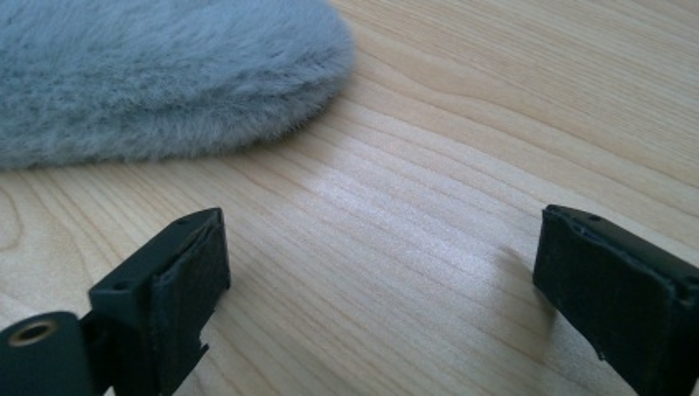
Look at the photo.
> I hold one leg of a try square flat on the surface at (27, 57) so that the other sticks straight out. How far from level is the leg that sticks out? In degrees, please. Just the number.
56
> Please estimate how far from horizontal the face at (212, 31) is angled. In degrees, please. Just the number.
10
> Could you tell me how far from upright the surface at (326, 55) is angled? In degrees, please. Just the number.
35
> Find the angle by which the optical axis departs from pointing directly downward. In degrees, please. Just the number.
27
